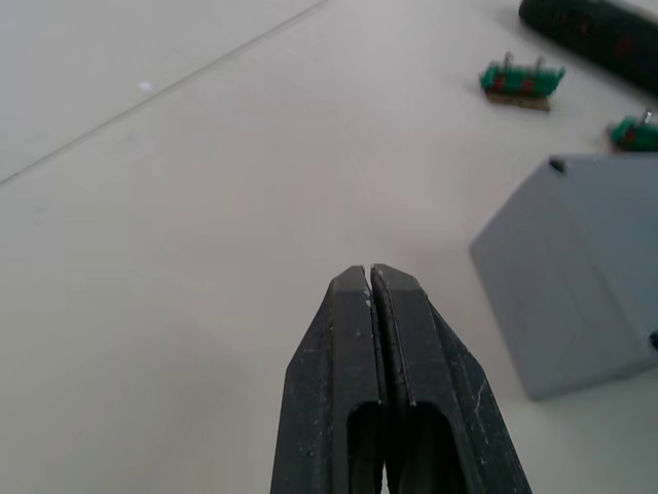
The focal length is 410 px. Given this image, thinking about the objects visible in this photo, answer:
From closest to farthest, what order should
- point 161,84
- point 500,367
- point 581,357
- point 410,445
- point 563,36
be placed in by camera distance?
point 410,445
point 581,357
point 500,367
point 161,84
point 563,36

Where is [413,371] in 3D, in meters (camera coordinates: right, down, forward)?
(0.013, 0.019, 0.061)

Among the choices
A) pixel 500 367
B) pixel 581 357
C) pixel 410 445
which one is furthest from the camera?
pixel 500 367

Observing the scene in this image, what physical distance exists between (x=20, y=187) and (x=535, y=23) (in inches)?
13.00

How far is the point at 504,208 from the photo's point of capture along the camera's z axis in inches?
6.17

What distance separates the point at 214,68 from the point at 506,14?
0.761ft

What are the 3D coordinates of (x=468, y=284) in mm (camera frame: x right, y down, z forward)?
(59, 16, 172)

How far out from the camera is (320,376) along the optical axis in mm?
63

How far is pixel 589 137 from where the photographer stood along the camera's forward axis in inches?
9.66

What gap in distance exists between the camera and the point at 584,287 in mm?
119

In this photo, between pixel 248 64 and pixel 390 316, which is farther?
pixel 248 64

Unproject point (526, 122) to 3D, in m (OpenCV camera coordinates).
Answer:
(0.120, -0.075, 0.243)

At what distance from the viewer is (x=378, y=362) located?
2.56 inches

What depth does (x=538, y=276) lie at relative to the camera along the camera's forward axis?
0.138 metres

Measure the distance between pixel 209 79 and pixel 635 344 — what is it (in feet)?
0.718

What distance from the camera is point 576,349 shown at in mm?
123

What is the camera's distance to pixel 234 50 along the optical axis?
9.30 inches

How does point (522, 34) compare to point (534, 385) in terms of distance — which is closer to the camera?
point (534, 385)

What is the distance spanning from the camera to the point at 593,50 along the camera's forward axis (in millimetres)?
277

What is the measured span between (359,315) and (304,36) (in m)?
0.235

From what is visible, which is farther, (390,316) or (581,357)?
(581,357)

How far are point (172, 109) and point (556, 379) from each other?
0.671ft

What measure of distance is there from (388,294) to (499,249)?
3.95 inches
